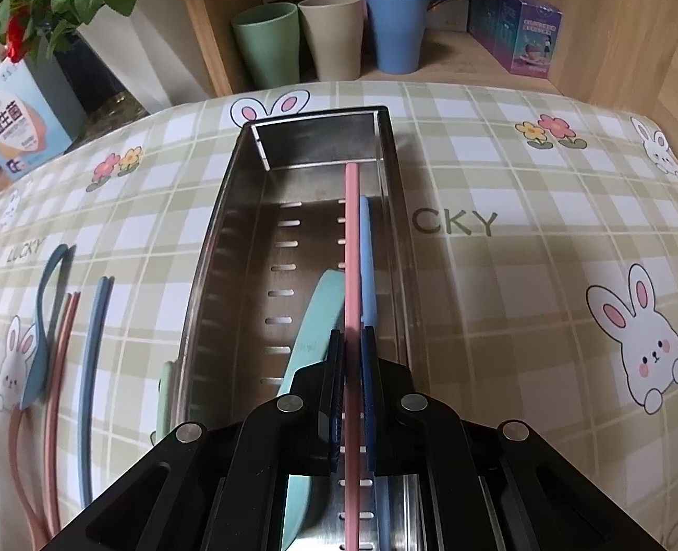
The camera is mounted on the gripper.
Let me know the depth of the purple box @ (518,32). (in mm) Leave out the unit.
273

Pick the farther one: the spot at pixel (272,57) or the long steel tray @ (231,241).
spot at pixel (272,57)

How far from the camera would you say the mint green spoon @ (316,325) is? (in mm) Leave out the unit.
141

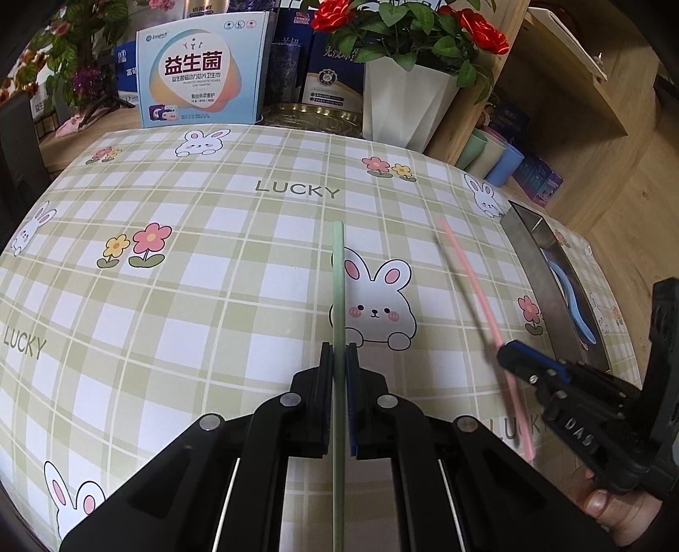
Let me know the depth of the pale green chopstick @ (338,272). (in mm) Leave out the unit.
159

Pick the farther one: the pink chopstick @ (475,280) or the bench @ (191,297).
pink chopstick

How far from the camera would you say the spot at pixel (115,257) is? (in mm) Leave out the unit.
171

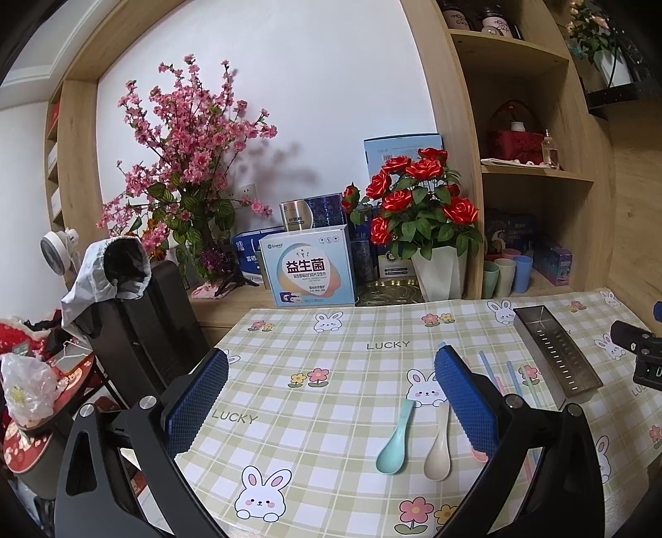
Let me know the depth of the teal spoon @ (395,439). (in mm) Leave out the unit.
291

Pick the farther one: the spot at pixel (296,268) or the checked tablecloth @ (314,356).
spot at pixel (296,268)

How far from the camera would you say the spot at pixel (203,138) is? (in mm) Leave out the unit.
725

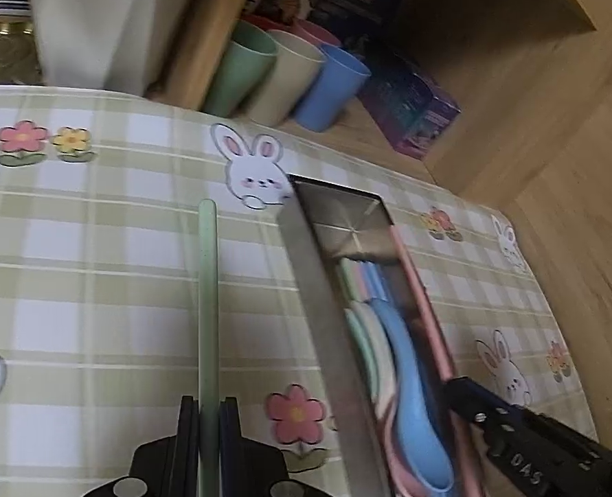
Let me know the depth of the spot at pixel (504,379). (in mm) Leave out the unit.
387

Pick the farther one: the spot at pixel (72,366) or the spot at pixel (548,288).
spot at pixel (548,288)

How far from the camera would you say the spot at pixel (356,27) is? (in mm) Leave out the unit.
647

